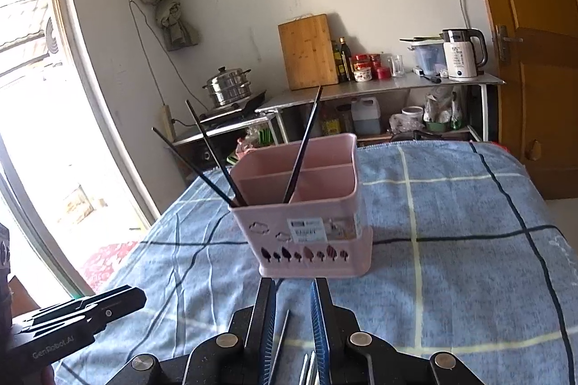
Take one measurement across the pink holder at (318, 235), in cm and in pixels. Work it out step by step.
Actual size ≈ 14.4 cm
Opposite edges: (238, 224), (363, 202)
Size in pixels = √((363 - 238)² + (224 - 202)²) = 127 px
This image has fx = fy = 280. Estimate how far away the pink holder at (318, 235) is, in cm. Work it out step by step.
Distance = focal length · actual size / size in pixels = 280 · 14.4 / 127 = 31.7 cm
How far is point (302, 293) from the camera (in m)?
0.32
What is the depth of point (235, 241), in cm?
44.4
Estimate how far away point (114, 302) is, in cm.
18.0
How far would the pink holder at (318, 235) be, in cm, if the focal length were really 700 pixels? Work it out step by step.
Distance = focal length · actual size / size in pixels = 700 · 14.4 / 127 = 79.4 cm
